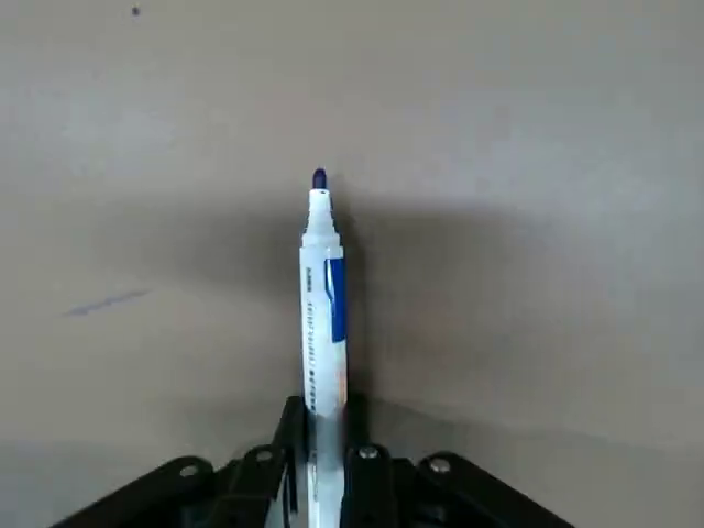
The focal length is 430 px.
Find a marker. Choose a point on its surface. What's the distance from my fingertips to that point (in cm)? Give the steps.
Where the fingertips would meet: at (330, 415), depth ≈ 15.6 cm
Marker: at (323, 327), depth ≈ 13.5 cm
Forward = object depth - fingertip depth = 13.5 - 15.6 = -2.1 cm
Right of the fingertips ≈ -0.1 cm
Down from the fingertips ≈ -3.5 cm
Distance = √(forward² + right² + down²) = √((-2.1)² + (-0.1)² + (-3.5)²) = 4.1 cm
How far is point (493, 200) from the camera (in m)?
0.138
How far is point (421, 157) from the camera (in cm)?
14.1
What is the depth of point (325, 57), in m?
0.144
